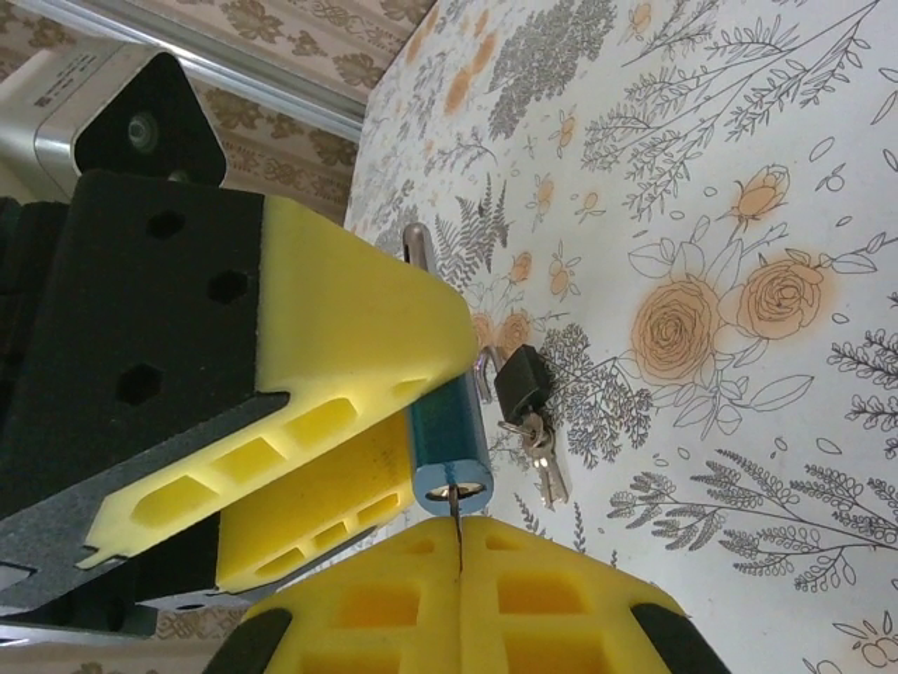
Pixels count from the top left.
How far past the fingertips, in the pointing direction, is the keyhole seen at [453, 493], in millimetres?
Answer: 8 millimetres
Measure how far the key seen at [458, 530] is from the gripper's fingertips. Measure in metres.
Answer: 0.012 metres
